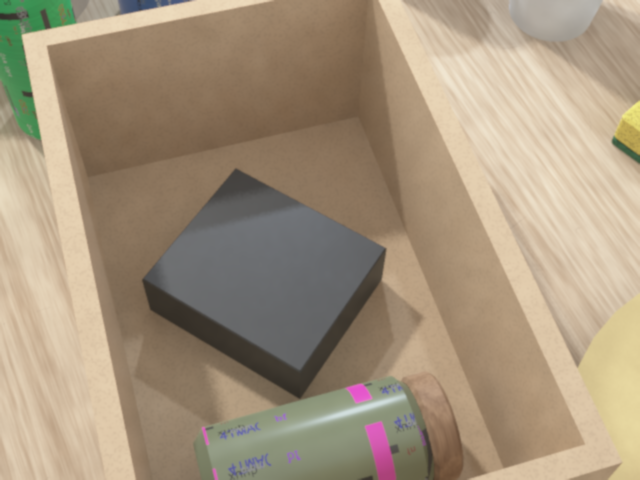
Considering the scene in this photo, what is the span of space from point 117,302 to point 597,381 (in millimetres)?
272

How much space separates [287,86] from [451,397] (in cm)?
21.0

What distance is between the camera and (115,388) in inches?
15.69

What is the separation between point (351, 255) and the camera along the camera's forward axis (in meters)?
0.53

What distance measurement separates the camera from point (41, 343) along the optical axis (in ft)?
1.77

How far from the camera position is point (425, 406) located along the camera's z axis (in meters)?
0.46

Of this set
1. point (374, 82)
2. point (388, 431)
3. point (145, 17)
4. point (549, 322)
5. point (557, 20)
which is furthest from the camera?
point (557, 20)

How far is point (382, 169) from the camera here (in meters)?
0.60

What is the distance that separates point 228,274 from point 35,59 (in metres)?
0.15

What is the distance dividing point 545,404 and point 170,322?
0.732ft

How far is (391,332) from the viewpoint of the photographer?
21.47 inches

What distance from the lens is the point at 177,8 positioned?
51.5 cm

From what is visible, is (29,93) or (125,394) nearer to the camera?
(125,394)

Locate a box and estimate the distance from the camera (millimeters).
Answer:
(265, 281), 519 millimeters

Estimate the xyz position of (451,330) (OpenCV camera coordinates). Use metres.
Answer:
(0.074, 0.051, 0.537)

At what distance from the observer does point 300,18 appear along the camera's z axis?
538 mm

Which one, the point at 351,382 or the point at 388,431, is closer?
the point at 388,431

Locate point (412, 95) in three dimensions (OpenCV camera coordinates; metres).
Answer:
(0.049, -0.076, 0.504)
